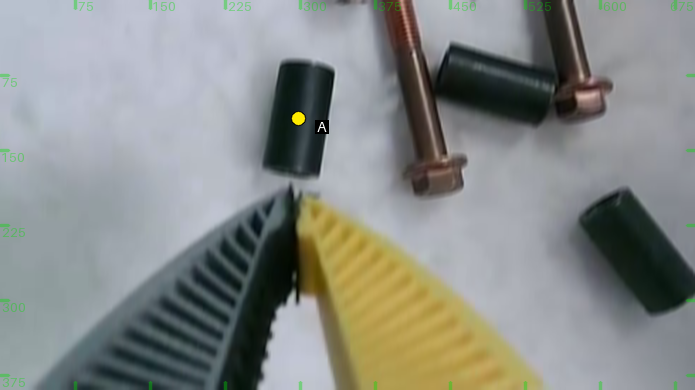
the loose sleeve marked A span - 3cm
